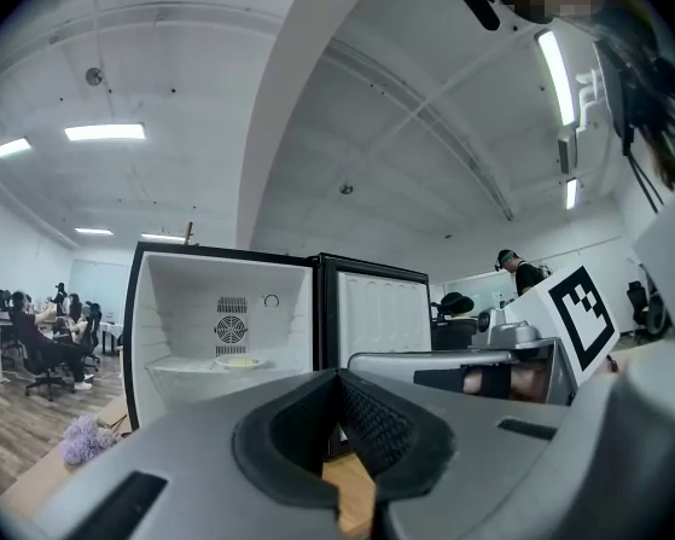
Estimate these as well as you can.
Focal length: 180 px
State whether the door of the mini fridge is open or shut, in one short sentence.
The mini fridge door is open.
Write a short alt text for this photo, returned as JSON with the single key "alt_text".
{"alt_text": "Wide-angle view past a gripper's jaws toward a small appliance in a bright room, with people in the background"}
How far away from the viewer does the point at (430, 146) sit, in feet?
About 7.6 feet.
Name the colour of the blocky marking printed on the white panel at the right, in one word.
Black
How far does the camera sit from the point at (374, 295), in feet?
About 1.5 feet.
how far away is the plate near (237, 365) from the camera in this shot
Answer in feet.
About 1.1 feet.
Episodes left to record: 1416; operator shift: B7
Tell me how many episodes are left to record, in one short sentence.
There are 1416 episodes left to record.
